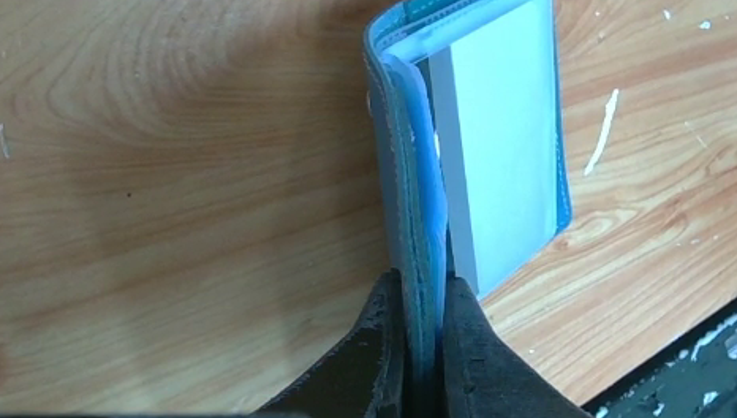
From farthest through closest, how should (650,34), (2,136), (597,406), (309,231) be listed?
(597,406) → (650,34) → (309,231) → (2,136)

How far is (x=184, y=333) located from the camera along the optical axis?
18.1 centimetres

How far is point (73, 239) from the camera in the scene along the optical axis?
0.163m

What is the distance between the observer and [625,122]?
0.835 ft

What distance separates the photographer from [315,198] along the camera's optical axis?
19.3cm

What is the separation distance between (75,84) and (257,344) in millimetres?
81

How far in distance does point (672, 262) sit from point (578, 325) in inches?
2.42

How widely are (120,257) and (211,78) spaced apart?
4.8 cm

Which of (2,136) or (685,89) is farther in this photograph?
(685,89)

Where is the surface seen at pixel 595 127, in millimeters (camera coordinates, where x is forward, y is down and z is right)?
(246, -30, 84)

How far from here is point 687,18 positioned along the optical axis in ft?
0.856

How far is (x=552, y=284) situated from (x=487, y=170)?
0.247 feet

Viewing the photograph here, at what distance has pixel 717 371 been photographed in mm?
329

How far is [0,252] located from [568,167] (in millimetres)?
177

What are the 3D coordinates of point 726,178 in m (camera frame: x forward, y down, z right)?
(0.298, -0.014, 0.164)

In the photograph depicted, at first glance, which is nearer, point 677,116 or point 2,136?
point 2,136

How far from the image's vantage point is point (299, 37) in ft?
0.592

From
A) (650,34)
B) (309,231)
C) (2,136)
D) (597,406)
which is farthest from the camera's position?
(597,406)

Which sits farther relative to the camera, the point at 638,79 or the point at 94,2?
the point at 638,79

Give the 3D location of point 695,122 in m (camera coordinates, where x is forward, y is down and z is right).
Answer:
(0.277, -0.037, 0.138)

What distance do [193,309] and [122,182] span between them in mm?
38

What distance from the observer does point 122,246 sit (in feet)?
0.553

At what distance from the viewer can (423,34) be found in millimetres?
164
